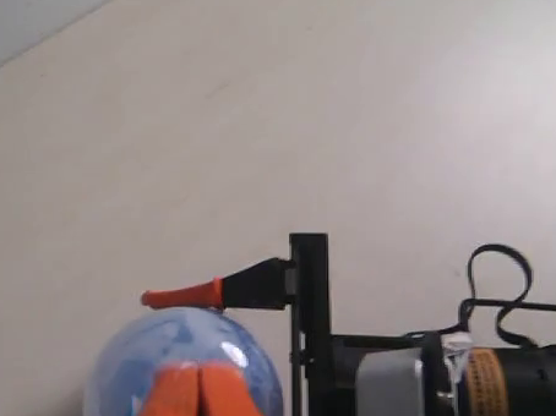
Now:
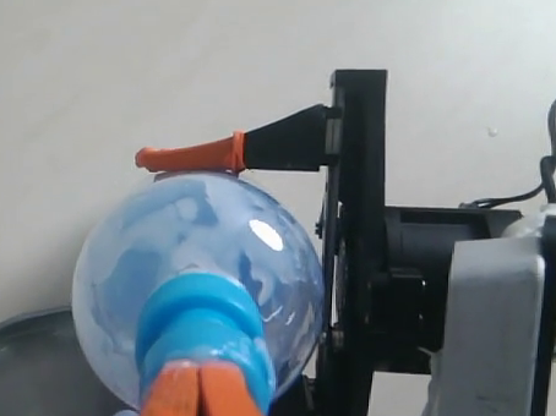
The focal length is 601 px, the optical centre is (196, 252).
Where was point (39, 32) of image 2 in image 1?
[74, 220]
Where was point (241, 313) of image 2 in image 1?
hidden
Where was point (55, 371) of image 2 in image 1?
out of view
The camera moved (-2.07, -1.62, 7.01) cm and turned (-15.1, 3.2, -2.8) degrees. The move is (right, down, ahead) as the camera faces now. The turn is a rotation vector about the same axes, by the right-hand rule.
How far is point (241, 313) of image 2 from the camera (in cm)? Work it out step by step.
Match in image 1: hidden, so can't triangulate
Depth ≈ 13.3 cm
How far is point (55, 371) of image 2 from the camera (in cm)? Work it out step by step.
Match in image 1: out of view, so can't triangulate
Depth ≈ 34.7 cm
